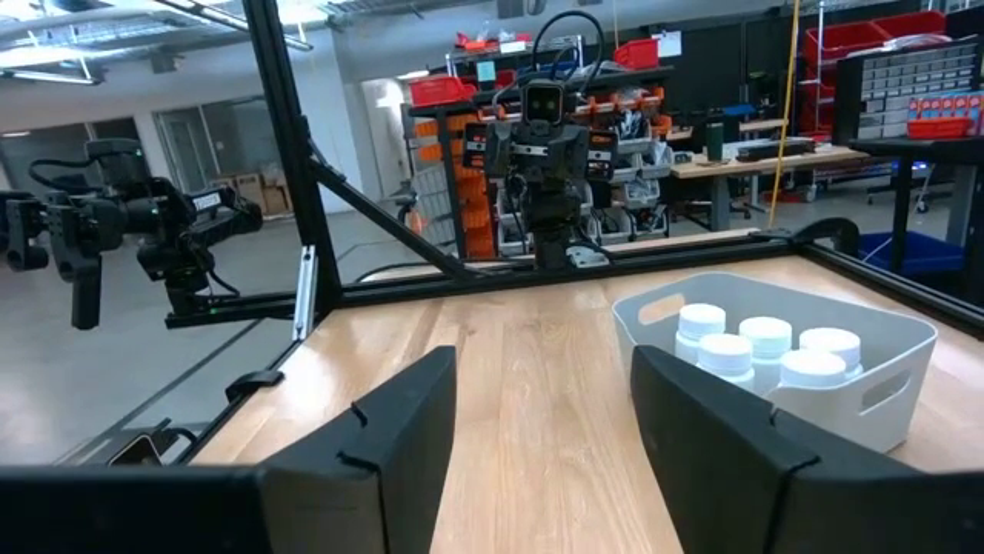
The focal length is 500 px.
| lateral correction for the cap at 815,370 | right |
| the smooth white plastic bottle at 827,339 offset from gripper (L/R) | right: 22.4 cm |
| fingers to the cap at 815,370 forward along the gripper's axis | 17.9 cm |
| the basket at 863,410 horizontal side vs hand | right |
| required vertical fingertip shift to the basket at 863,410, wrist frame | down: 13.5 cm |
